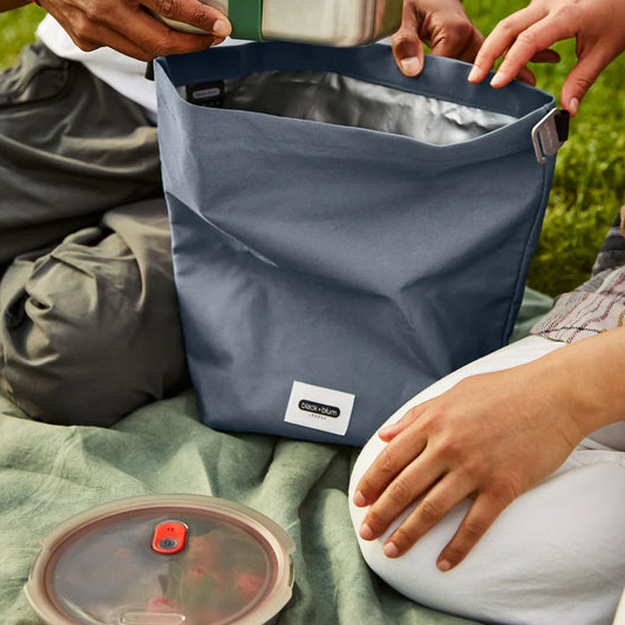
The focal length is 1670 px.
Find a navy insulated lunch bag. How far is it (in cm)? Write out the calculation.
Position in the image: (345, 229)
Endpoints: (201, 415), (468, 67)
Apparent size = sqrt((468 - 201)^2 + (415 - 67)^2) = 439 px
True size ≈ 31.5 cm
Depth = focal length * true size / apparent size = 1670 * 31.5 / 439 = 119.8 cm
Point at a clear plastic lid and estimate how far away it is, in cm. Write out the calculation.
Position in the image: (162, 573)
Endpoints: (28, 581), (291, 566)
Apparent size = sqrt((291 - 28)^2 + (581 - 566)^2) = 263 px
True size ≈ 16.3 cm
Depth = focal length * true size / apparent size = 1670 * 16.3 / 263 = 103.5 cm
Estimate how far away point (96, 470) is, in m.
1.187
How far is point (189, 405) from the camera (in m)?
1.296
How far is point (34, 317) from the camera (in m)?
1.255
